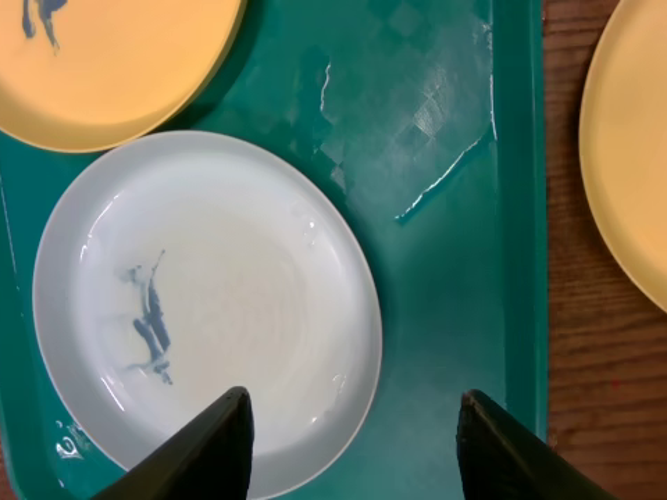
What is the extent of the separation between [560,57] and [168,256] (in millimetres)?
209

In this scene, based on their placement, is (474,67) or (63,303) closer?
(474,67)

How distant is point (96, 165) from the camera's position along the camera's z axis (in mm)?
225

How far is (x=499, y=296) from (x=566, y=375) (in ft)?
0.158

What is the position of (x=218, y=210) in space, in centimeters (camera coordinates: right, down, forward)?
(-5.7, -2.0, 23.0)

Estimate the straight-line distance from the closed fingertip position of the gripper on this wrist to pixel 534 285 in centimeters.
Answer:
12.9

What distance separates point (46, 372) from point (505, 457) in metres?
0.288

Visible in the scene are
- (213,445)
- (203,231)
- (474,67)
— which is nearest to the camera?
(213,445)

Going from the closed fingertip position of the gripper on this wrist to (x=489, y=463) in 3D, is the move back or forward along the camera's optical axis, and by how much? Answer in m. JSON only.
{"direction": "back", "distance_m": 0.022}

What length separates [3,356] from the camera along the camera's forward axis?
0.879ft

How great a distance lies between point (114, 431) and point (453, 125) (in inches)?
9.57

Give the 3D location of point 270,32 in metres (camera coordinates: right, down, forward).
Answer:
(-0.030, -0.103, 0.213)

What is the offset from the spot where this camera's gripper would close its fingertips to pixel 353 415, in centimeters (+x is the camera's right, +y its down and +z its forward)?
(0.6, 4.5, 12.1)

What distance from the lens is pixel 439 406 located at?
21.8 centimetres

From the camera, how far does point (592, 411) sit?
202 millimetres

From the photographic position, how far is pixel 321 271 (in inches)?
8.69

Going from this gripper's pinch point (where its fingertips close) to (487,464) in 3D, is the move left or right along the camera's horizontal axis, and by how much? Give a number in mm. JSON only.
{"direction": "right", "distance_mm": 22}

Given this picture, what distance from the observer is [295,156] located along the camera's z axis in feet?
0.717

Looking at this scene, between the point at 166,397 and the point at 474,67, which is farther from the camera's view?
the point at 166,397

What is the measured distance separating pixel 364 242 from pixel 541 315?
85mm

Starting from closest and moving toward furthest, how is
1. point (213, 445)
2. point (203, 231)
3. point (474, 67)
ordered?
1. point (213, 445)
2. point (474, 67)
3. point (203, 231)

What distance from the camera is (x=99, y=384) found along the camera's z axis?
0.260m

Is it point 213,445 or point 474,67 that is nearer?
point 213,445

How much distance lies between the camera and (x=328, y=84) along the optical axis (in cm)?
21.0

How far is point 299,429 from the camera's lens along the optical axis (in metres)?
0.237

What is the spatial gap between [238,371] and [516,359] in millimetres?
140

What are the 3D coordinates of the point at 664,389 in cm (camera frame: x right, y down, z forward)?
(14.8, 6.3, 19.4)
